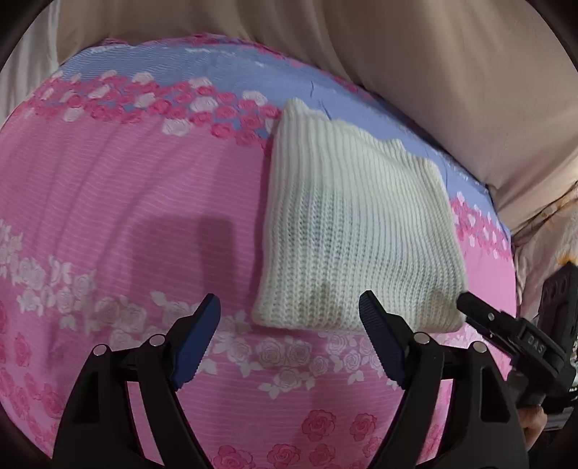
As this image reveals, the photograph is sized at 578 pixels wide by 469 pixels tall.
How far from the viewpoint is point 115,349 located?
0.411 ft

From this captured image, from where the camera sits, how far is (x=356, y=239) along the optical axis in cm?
17.0

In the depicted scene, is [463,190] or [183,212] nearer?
[183,212]

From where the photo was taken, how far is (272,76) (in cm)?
33.5

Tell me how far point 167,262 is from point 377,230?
186 millimetres

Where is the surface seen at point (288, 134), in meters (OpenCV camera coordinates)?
(0.000, -0.099, 0.199)

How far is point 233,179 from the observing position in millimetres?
227

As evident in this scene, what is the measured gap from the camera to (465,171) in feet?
1.547

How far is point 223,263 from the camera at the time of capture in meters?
0.192

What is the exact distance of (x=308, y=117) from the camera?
0.223m

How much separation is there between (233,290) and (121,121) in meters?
0.266

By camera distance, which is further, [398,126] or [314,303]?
[398,126]

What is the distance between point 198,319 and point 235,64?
1.419 feet

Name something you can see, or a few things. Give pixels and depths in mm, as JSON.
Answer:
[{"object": "folded white knit sweater", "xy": [353, 231], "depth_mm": 171}, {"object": "pink rose-print bedspread", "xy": [145, 217], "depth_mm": 178}]

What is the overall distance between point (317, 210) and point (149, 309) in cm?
16.1

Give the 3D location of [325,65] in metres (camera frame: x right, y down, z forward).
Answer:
(0.084, -0.386, 0.389)

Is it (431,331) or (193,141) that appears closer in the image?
(431,331)

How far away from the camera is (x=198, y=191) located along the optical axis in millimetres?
208
